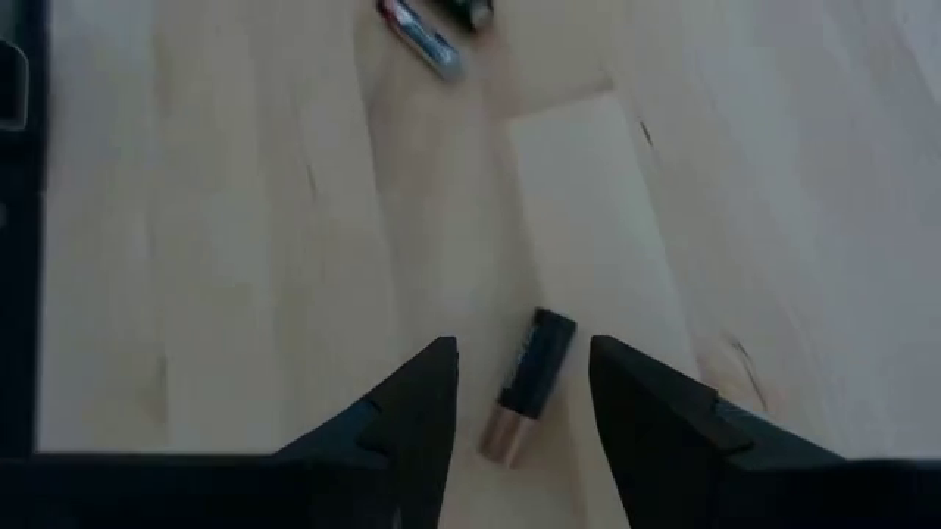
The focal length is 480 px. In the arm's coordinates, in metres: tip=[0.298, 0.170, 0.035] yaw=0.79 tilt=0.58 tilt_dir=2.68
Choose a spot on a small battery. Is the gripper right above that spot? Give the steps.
Small battery: at (527, 387)
Going straight down, the gripper lands at: (534, 350)
Error right in the image ≈ -0.002 m
Error up in the image ≈ -0.011 m
Image right, in the arm's axes = (cos(yaw), sin(yaw)) = (cos(0.79), sin(0.79)) = (0.704, 0.710)
Image up, in the arm's axes = (-sin(yaw), cos(yaw)) = (-0.710, 0.704)
Move = error right · image right + error up · image up = -0.002 · (0.704, 0.710) + (-0.011) · (-0.710, 0.704) = (0.006, -0.009) m
Goal = tip + move = (0.298, 0.170) + (0.006, -0.009) = (0.304, 0.161) m
Length of the move = √(0.006² + (-0.009)²) = 0.011 m
Lined up (within 0.02 m)? 0.011 < 0.02, so yes
